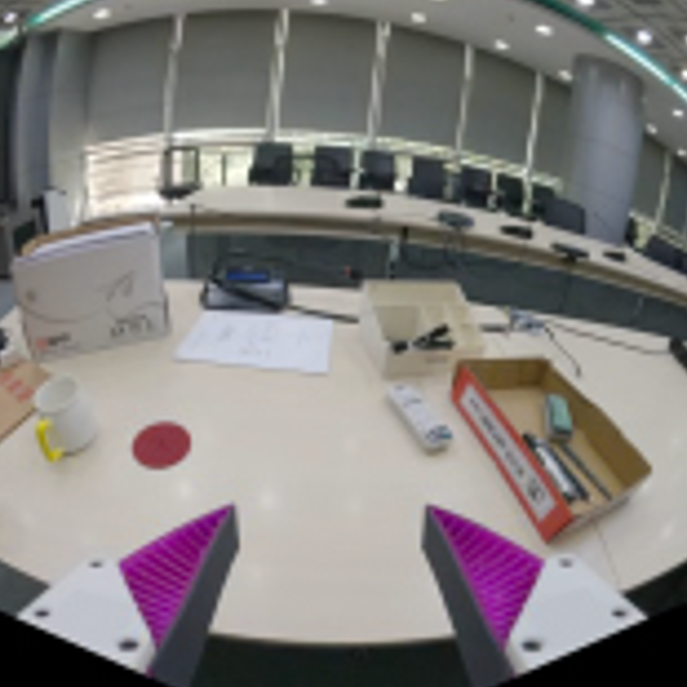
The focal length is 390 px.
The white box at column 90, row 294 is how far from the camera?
61.2 centimeters
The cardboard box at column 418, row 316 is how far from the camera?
77.5 centimeters
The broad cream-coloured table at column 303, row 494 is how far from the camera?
46.2 centimeters
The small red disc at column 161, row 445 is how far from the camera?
49.8 centimeters
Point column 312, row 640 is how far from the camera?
29.5 centimeters
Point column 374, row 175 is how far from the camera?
489.0 centimeters
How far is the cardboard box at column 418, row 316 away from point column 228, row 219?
152.1 centimeters
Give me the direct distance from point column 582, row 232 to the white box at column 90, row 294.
380.4 centimeters
